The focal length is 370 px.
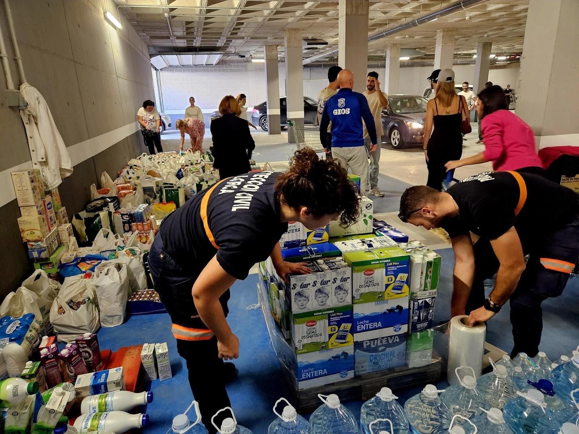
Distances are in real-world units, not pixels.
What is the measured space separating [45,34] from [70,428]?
3.97 m

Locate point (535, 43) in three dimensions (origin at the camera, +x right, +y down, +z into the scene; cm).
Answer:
(221, -156, 334)

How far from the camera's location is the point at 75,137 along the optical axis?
437 centimetres

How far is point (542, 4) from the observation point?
128 inches

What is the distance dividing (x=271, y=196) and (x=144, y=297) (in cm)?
204

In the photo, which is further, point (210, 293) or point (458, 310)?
point (458, 310)

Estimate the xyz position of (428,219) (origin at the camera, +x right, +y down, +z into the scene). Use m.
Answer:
(0.64, 0.01, 1.71)

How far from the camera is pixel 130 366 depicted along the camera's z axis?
213 cm

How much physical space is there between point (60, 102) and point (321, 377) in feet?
13.0

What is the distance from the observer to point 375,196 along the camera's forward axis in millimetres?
5488

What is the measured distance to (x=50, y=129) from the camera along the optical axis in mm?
3246

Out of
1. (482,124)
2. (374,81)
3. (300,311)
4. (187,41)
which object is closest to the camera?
(300,311)

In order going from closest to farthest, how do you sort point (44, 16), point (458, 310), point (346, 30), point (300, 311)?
point (300, 311) < point (458, 310) < point (44, 16) < point (346, 30)

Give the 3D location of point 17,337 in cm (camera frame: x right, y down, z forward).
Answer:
(-159, 71, 218)

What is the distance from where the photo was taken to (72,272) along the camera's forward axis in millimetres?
3057

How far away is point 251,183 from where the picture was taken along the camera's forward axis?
1.41 meters

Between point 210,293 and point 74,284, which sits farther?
point 74,284

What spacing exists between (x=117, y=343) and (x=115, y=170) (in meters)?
4.53

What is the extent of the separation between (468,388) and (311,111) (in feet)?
45.2

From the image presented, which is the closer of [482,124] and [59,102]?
[482,124]

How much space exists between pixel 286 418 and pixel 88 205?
12.7 feet

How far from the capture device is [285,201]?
126 cm

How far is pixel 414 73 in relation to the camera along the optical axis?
72.7ft
